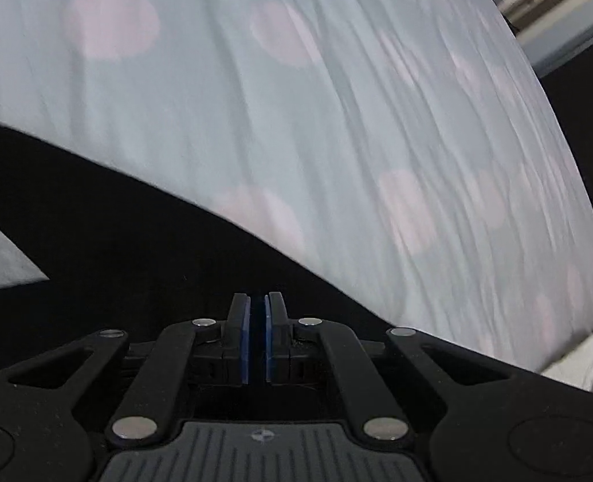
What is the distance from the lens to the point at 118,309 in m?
0.200

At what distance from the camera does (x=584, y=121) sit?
1.473m

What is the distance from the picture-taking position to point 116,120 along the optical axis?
237 millimetres

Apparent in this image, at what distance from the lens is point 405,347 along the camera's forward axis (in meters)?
0.092

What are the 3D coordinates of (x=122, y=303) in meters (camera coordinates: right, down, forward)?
(-0.086, 0.033, 0.203)

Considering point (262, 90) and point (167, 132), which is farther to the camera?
point (262, 90)

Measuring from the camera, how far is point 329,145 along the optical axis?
34.4 cm

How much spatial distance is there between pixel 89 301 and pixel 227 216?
10.3 cm

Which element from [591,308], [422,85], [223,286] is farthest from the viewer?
[591,308]

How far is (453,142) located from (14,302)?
0.469 m

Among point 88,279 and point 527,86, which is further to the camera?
point 527,86

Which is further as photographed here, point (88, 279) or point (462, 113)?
point (462, 113)

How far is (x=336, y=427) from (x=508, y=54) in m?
1.013

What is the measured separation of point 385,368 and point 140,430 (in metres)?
0.057

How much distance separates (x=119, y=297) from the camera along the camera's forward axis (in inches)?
7.97

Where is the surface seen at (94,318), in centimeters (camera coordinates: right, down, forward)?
(-9.8, 3.9, 19.2)

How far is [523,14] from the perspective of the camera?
6.908 ft

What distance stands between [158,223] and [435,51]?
1.661 ft

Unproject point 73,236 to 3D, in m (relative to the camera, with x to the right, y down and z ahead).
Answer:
(-0.112, 0.000, 0.197)

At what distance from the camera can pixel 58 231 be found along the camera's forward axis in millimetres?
193

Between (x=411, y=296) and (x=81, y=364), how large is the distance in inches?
11.65

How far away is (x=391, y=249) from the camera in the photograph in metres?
0.348

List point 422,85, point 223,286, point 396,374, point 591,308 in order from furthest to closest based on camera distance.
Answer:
point 591,308 → point 422,85 → point 223,286 → point 396,374
